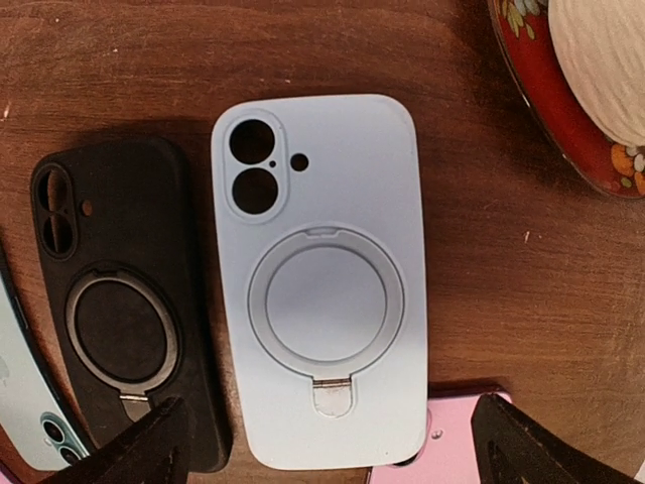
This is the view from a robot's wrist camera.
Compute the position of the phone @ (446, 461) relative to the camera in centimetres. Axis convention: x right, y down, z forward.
(6.2, 11.4, 14.4)
